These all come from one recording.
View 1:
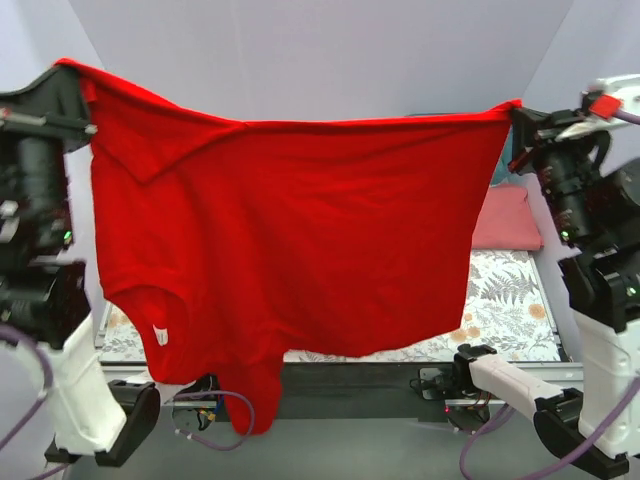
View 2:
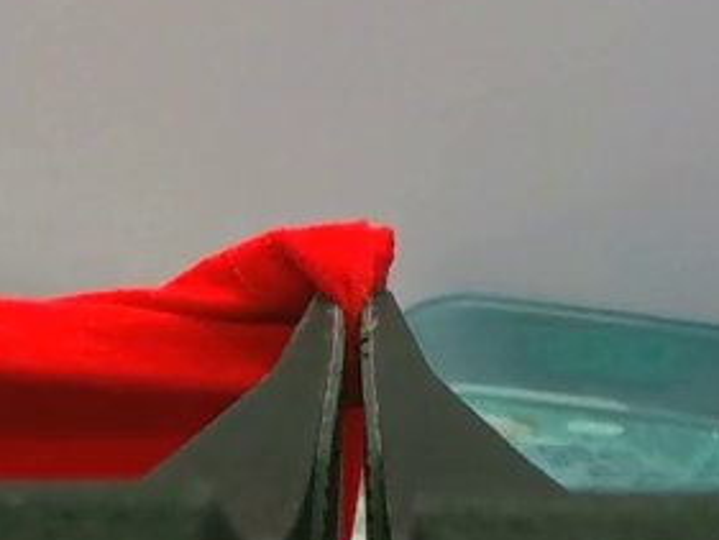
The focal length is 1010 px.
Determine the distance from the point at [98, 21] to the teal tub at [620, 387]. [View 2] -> 20.9 inches
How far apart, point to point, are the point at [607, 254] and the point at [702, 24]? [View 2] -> 8.4 inches
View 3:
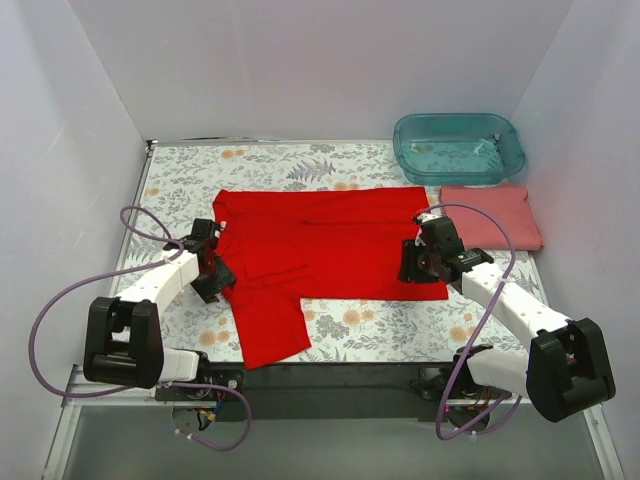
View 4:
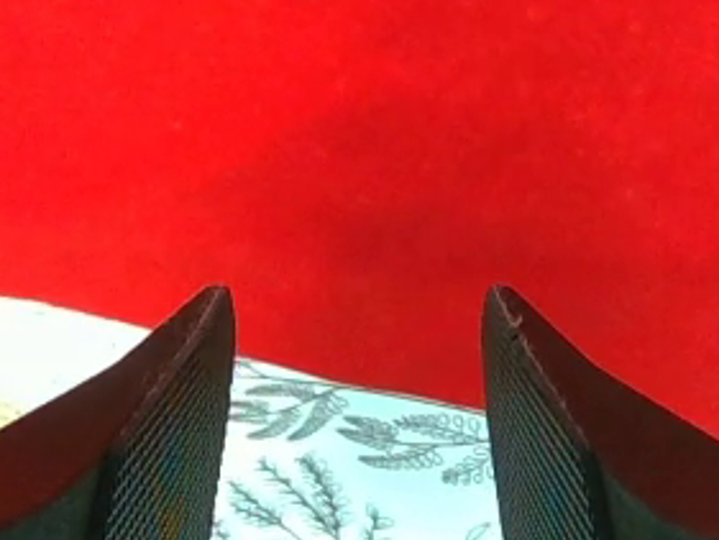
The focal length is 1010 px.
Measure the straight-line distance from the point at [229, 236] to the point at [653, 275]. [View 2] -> 14.1 inches
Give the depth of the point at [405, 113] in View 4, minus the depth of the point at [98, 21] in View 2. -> -22.4 inches
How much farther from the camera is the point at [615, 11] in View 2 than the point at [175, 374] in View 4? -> 22.6 inches
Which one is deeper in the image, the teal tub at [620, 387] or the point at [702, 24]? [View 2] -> the teal tub at [620, 387]
